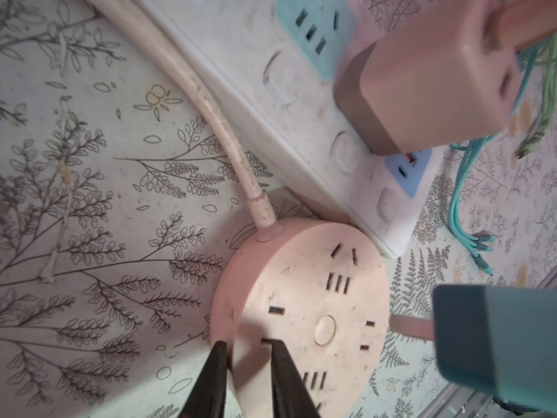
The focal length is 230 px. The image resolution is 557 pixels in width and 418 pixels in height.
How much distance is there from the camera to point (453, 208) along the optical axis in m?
0.226

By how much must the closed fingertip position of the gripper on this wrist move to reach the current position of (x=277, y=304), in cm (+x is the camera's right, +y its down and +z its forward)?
(1.1, -1.7, 0.7)

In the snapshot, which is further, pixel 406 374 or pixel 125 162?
pixel 406 374

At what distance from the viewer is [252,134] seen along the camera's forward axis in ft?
0.330

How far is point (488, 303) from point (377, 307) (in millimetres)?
73

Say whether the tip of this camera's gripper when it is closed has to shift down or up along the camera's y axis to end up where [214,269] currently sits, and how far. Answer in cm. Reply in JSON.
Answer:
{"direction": "up", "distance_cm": 2.7}

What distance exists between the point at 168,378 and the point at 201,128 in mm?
110

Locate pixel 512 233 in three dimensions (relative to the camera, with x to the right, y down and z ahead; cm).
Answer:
(29.7, 3.0, 33.9)

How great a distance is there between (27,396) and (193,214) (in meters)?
0.088

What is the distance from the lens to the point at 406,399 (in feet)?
0.732

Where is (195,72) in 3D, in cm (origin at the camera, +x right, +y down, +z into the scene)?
(-2.9, -4.4, 8.0)

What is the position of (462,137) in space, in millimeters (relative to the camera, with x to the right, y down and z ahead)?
(66, -24, 95)

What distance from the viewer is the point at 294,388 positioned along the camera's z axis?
0.218 feet

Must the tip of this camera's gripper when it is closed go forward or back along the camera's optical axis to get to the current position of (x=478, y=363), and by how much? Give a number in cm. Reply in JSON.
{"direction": "back", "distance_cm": 2.4}

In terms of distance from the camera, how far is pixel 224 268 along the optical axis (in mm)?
115

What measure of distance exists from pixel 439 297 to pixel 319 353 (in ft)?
0.198

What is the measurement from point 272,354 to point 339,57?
11.8 cm

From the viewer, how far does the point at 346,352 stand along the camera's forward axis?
4.90 inches

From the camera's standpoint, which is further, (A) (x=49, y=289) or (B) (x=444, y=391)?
(B) (x=444, y=391)

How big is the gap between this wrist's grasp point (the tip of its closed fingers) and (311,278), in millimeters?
40

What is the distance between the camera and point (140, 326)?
0.094m

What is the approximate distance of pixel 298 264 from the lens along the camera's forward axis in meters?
0.104

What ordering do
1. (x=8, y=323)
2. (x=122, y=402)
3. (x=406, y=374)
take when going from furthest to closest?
(x=406, y=374) > (x=122, y=402) > (x=8, y=323)

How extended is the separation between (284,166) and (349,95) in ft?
0.123

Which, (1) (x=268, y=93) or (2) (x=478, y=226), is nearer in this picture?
(1) (x=268, y=93)

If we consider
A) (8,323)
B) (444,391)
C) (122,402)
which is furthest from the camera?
(444,391)

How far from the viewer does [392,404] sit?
0.210 metres
